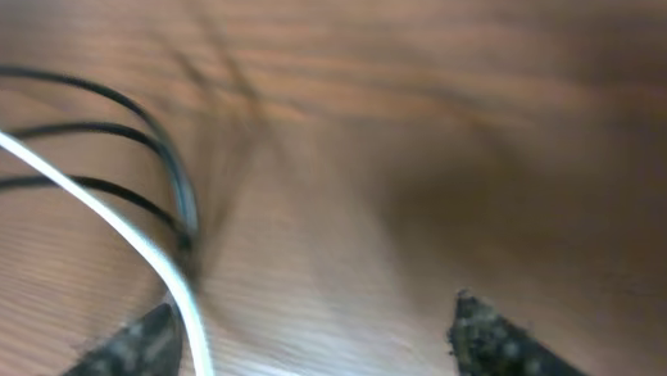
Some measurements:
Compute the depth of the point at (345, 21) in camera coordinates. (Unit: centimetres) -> 23 centimetres.
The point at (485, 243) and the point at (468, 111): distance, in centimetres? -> That's roughly 6 centimetres.
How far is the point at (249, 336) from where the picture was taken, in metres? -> The camera is 0.20 metres from the point at (249, 336).
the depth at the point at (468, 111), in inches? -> 8 inches, roughly.
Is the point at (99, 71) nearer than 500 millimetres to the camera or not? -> Yes.
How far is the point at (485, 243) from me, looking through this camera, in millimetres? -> Somewhere near 184 millimetres.
